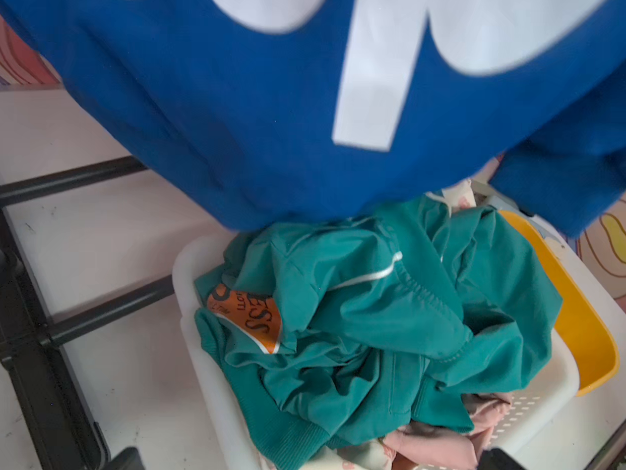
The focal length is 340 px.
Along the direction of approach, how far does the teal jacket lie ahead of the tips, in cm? 12.0
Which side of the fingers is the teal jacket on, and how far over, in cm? right 3.7
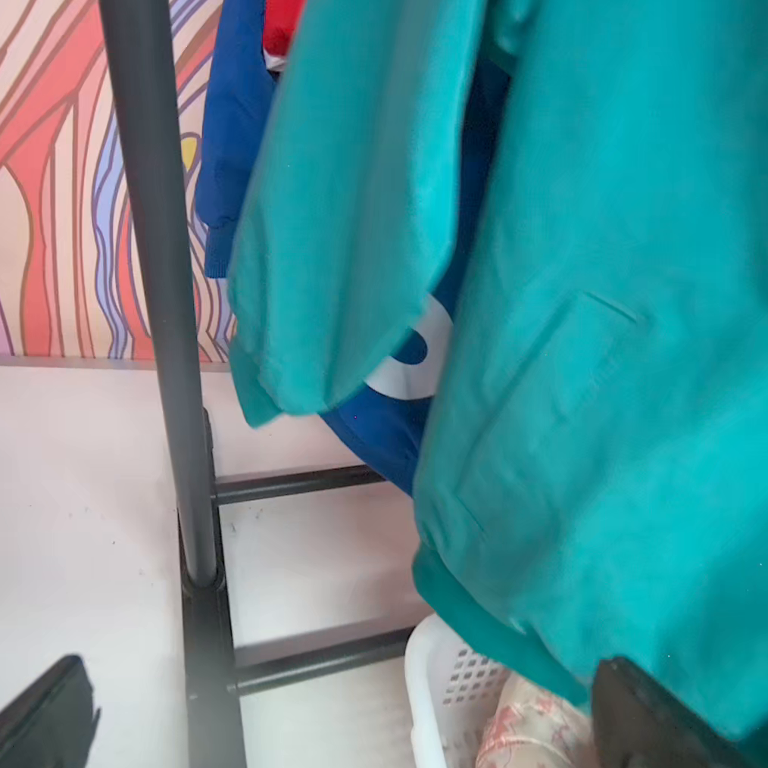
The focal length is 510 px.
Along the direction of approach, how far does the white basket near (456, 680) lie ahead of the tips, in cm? 18.2
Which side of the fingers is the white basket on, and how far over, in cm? right 8.9
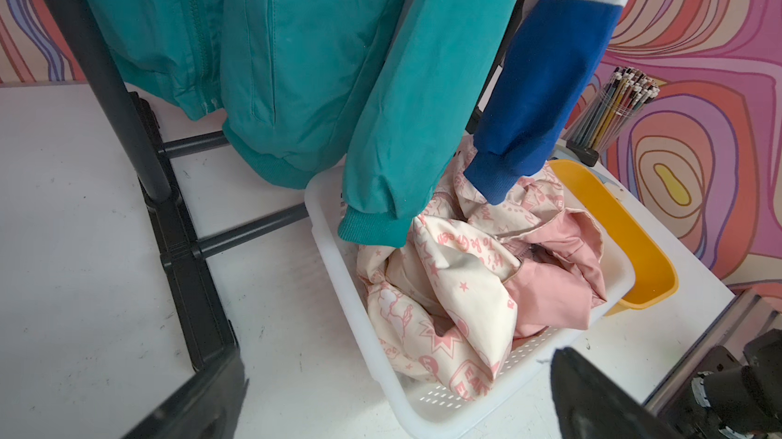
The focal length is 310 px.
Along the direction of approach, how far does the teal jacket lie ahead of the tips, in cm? 17.7
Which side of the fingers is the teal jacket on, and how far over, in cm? left 9.8
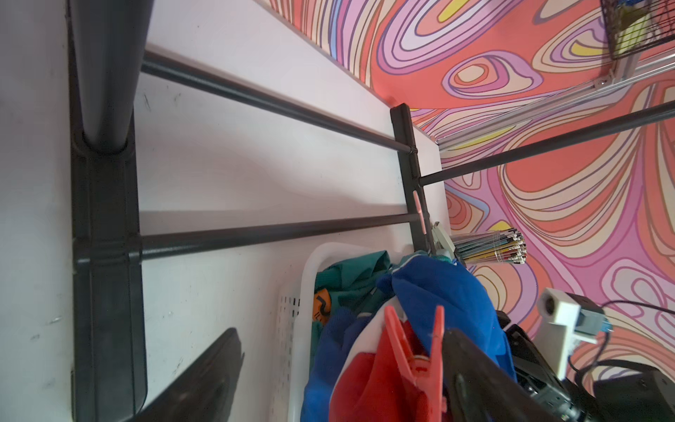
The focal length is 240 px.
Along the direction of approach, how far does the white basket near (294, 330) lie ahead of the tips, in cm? 6.7
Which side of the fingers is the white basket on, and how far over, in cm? left 3.6
